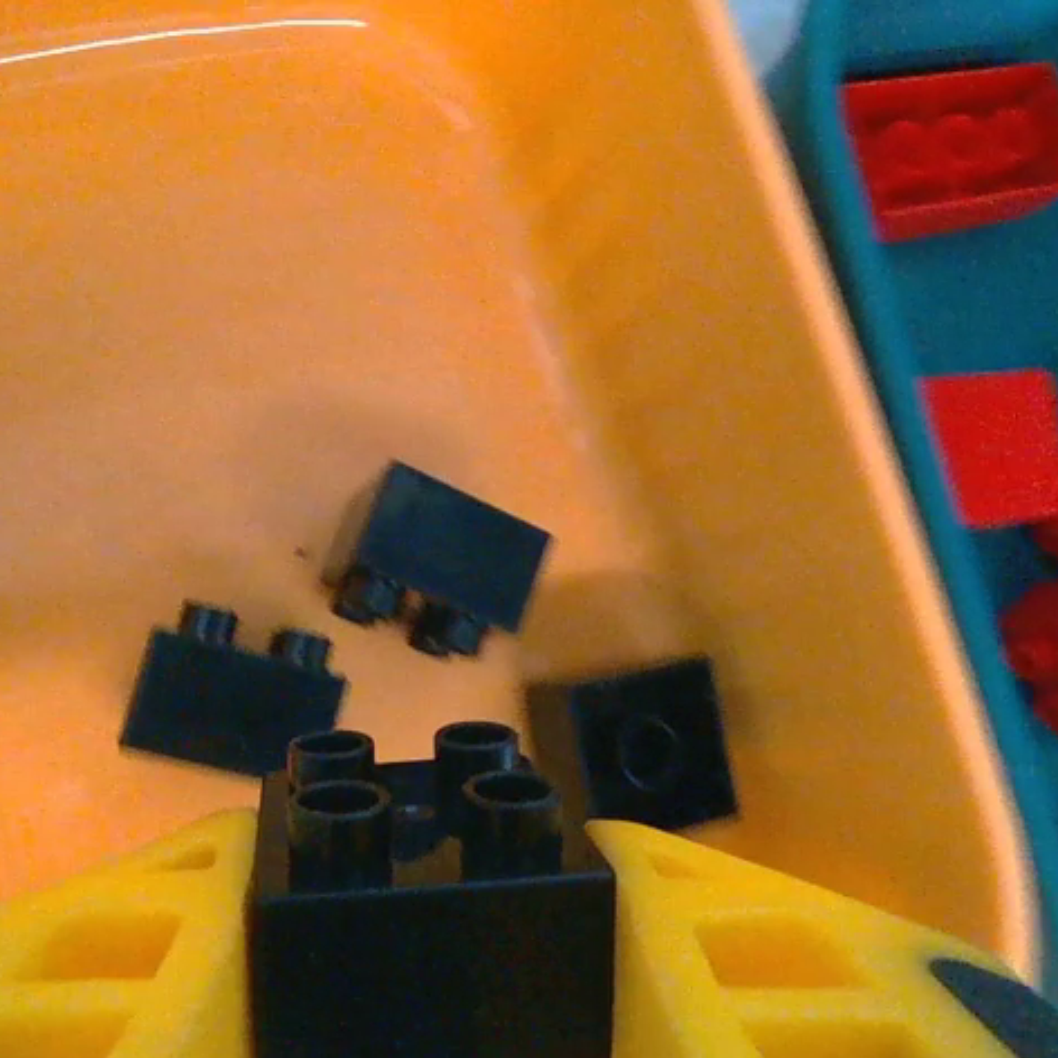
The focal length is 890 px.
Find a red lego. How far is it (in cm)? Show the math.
Position in the image: (962, 151)
Edge pixels: (953, 71), (979, 224)
Size in the image = √((979 − 953)² + (224 − 71)²) = 155 px
Physical size ≈ 3.5 cm
Depth = focal length × physical size / size in the image = 890 × 3.5 / 155 = 20.1 cm
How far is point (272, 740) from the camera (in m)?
0.14
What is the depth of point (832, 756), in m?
0.15
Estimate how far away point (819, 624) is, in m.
0.15
